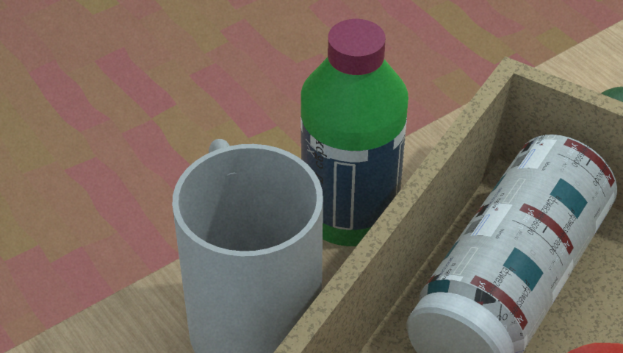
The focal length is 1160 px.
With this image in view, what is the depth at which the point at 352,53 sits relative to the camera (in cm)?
59.5

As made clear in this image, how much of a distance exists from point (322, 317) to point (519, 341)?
0.348 ft

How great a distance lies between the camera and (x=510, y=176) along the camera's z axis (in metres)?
0.646

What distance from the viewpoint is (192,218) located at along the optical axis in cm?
59.9

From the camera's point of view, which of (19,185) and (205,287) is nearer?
(205,287)

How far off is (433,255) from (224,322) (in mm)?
149

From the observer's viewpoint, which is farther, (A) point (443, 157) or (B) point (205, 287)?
(A) point (443, 157)

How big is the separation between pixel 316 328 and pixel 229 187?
0.097 m

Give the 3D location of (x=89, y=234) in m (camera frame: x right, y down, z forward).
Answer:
(-0.284, 0.075, 1.482)

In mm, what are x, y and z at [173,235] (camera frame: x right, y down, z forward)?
(-176, 76, 1482)

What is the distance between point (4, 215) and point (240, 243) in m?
0.934

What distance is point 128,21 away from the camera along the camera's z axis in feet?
5.812

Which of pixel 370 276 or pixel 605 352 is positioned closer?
pixel 605 352

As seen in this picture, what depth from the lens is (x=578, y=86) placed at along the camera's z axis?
0.667m

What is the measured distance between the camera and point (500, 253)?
1.959 feet

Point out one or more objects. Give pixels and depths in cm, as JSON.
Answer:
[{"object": "jar", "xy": [515, 251], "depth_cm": 59.9}]

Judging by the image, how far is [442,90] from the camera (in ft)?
5.469

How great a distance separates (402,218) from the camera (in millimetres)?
599
